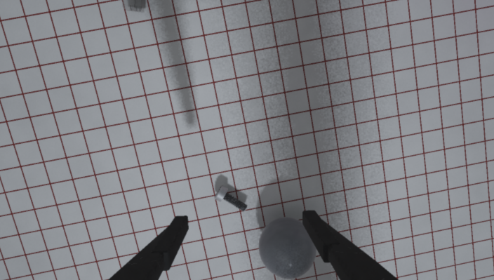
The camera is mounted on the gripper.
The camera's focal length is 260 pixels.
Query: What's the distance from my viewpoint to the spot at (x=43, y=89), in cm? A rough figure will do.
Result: 19
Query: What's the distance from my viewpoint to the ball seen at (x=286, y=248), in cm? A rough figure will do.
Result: 17
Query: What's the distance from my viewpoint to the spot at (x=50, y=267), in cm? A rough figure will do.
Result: 20
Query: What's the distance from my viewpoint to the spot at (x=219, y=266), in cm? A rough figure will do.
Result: 21
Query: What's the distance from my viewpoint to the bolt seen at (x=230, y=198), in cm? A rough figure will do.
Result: 19
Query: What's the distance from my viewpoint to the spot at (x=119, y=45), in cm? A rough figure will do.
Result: 19
